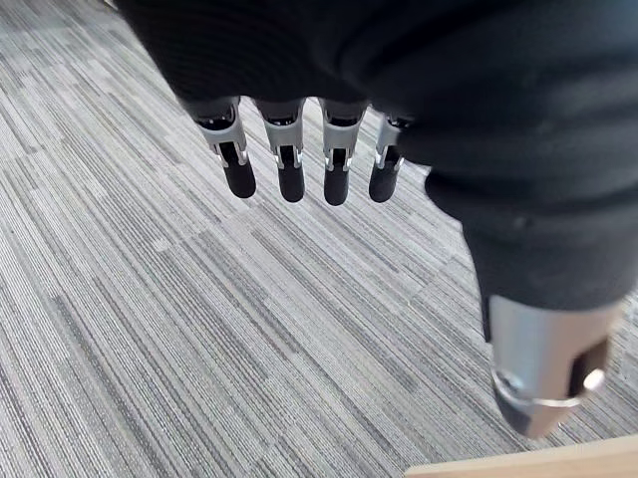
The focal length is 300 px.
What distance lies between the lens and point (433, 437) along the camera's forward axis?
56.6cm

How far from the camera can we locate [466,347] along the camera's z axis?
695 mm

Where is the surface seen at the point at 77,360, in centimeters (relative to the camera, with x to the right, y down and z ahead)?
(-43.4, 19.6, 52.4)

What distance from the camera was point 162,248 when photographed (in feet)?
2.267

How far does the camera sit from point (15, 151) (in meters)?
0.769

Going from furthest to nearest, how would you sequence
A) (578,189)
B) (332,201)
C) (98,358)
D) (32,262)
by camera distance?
(32,262)
(98,358)
(332,201)
(578,189)

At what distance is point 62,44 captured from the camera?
3.681 ft

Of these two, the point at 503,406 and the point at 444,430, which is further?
the point at 444,430

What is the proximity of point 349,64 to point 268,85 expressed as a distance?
0.92 inches

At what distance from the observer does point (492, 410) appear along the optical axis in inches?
24.32

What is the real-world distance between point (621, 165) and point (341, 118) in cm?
10.4

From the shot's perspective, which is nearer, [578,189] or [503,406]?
[578,189]

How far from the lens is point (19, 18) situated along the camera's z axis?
1186 millimetres

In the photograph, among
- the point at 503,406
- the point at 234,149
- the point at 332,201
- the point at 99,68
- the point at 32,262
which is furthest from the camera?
the point at 99,68

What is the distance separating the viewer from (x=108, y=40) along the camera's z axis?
1.198 meters

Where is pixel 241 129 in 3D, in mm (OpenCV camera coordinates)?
(-34, -47, 121)

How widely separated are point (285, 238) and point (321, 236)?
9.7cm

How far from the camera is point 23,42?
1.082 metres

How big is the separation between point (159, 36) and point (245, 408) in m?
0.591

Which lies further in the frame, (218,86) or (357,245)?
(357,245)

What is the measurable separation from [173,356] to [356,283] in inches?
16.35

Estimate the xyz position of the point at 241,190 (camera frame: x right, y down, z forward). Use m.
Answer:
(-0.046, -0.031, 0.162)

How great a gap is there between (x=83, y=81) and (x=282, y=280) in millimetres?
996
